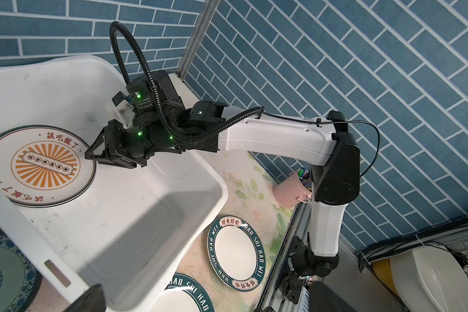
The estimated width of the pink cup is 4.2 inches.
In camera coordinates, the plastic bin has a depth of 16.7 inches.
